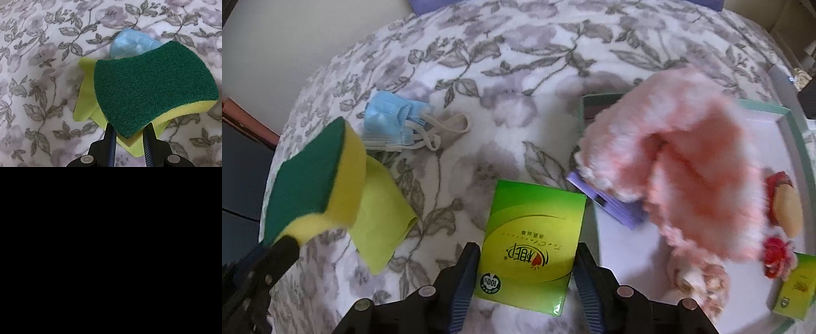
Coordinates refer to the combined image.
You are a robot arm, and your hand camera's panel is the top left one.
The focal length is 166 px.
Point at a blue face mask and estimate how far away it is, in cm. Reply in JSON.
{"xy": [128, 43], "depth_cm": 25.9}
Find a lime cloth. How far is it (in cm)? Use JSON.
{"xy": [85, 94], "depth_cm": 25.4}
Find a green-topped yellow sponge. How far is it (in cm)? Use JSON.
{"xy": [152, 85], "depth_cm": 12.3}
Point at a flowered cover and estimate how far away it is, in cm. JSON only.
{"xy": [46, 35], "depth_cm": 33.8}
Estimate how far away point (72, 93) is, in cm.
26.5
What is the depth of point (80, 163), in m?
0.072
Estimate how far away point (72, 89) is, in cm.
26.8
